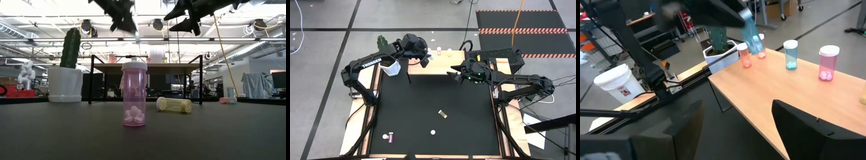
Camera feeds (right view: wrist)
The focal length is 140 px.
1. Which of the pink bottle at x=828, y=63 or the standing blue bottle at x=790, y=55 is the shorter distance from the camera? Reply in plain English.
In this photo, of the pink bottle at x=828, y=63 and the standing blue bottle at x=790, y=55, the one closer to the camera is the pink bottle.
2. Calculate the distance from the pink bottle at x=828, y=63 to the standing blue bottle at x=790, y=55. A rough figure will do. Reply in plain English.
Between the pink bottle at x=828, y=63 and the standing blue bottle at x=790, y=55, the distance is 7 cm.
3. Estimate the actual length of the pink bottle at x=828, y=63. A rough figure will do. Reply in plain English.
Taking its longest dimension, the pink bottle at x=828, y=63 measures about 6 cm.
4. What is the longest measurement of the standing blue bottle at x=790, y=55? A rough figure will do. Reply in plain English.
Lengthwise, the standing blue bottle at x=790, y=55 comes in at around 7 cm.
